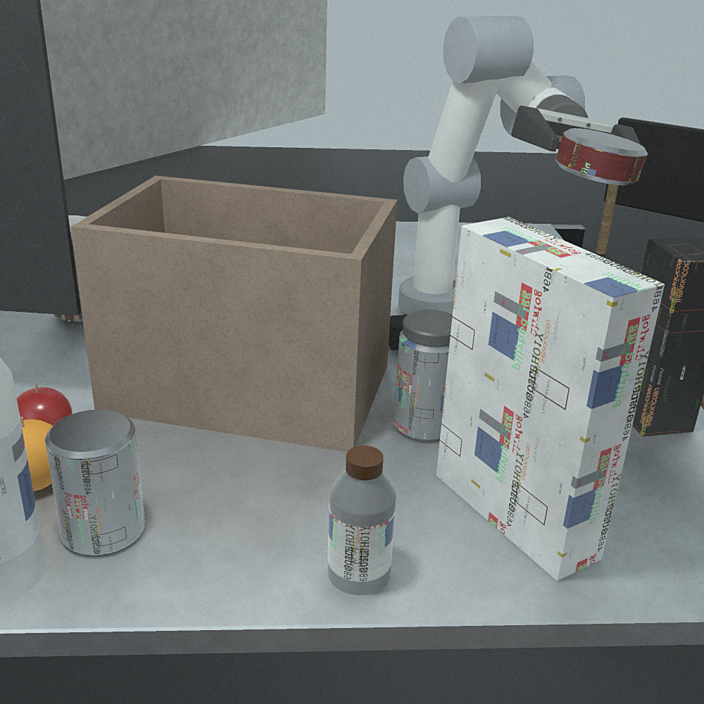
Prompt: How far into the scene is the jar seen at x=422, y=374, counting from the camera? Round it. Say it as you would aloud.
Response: Eighty-five centimetres

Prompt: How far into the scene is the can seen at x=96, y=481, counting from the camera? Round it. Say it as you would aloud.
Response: Sixty-eight centimetres

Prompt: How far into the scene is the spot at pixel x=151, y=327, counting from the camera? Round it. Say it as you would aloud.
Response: Eighty-six centimetres

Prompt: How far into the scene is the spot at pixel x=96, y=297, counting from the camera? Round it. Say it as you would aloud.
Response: Eighty-six centimetres

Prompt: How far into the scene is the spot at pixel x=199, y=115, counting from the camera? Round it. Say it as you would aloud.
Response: Five hundred nineteen centimetres

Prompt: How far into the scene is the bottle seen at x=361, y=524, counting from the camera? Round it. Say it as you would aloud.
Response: Sixty-five centimetres

